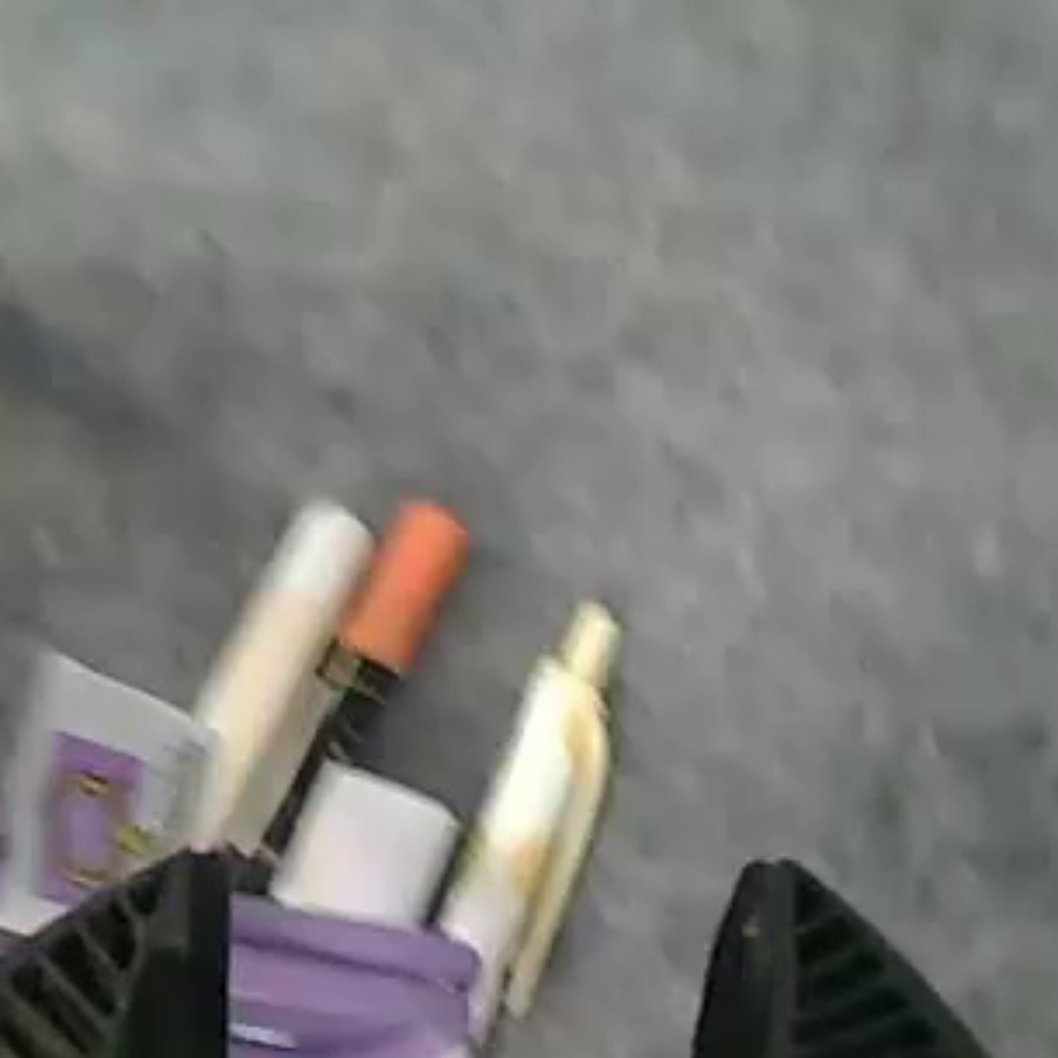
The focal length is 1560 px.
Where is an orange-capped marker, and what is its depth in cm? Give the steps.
Pixel: (404, 574)
Edge pixels: (251, 862), (447, 511)
Size in pixels = sqrt((447 - 251)**2 + (862 - 511)**2) = 402 px
True size ~ 6.0 cm
Distance = focal length * true size / size in pixels = 1560 * 6.0 / 402 = 23.3 cm
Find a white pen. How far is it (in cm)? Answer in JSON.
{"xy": [279, 619], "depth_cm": 23.6}
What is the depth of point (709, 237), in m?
0.251
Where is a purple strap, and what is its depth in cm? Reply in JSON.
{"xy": [331, 973], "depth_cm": 19.2}
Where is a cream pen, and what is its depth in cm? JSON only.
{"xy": [515, 841], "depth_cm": 21.8}
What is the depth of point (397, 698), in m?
0.238
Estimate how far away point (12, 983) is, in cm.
10.9
